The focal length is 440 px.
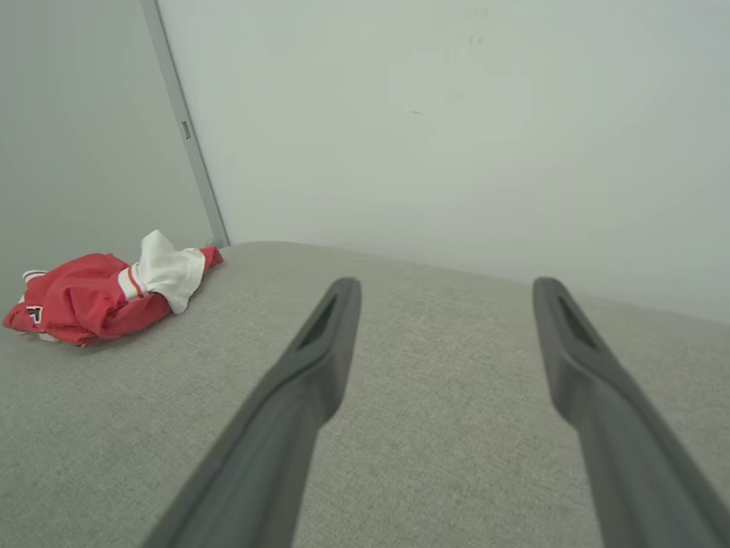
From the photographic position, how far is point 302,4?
71.9 cm

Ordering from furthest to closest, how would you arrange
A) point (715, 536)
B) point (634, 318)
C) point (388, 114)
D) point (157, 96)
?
point (157, 96)
point (388, 114)
point (634, 318)
point (715, 536)

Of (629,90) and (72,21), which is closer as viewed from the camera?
(629,90)

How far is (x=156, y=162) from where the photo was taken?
1.006 m

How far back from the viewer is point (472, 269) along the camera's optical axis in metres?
0.701

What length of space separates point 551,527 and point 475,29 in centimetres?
57.1

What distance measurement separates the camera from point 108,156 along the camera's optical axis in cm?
93.7

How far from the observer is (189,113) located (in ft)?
3.408

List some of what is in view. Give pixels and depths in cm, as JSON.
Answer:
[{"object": "garment", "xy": [105, 291], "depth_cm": 46.1}]

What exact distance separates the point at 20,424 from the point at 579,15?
666 mm

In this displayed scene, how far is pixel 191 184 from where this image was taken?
107.2 cm

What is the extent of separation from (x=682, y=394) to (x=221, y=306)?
1.426 feet

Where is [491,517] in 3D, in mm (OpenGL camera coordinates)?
(65, -125, -217)

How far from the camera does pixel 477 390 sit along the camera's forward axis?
30.1 cm

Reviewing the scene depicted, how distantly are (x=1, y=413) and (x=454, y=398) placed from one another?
0.374 meters

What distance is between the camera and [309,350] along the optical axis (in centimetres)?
8.9

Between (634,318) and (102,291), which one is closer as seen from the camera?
(634,318)

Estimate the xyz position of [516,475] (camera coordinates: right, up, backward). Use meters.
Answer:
(0.084, -0.113, -0.234)
